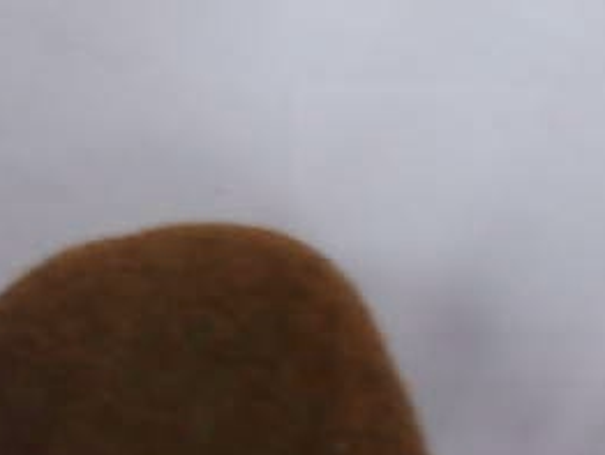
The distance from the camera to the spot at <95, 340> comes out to 12 cm.
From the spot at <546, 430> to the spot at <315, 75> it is 7 cm.
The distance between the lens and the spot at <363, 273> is 16 cm.
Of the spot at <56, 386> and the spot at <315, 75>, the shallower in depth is the spot at <56, 386>.
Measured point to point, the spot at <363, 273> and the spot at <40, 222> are 5 cm apart.
